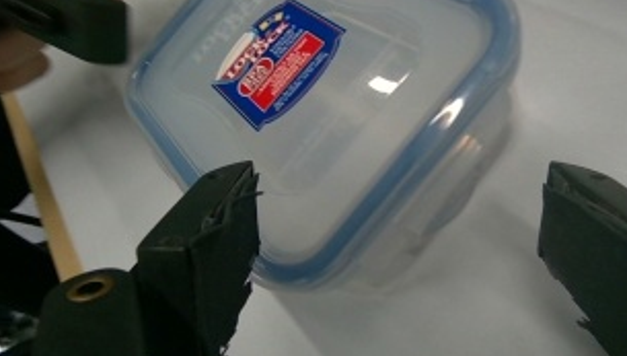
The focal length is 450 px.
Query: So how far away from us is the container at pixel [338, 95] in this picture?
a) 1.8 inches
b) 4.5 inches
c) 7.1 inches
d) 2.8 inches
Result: b
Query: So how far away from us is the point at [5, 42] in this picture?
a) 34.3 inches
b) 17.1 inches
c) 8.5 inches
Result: c
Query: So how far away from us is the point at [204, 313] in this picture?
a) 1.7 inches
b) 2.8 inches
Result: b
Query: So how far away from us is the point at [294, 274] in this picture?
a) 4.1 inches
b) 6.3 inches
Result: a
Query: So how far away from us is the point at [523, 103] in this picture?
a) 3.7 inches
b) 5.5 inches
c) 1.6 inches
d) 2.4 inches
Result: b
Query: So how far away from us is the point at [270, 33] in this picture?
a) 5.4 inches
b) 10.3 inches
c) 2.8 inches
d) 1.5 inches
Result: a
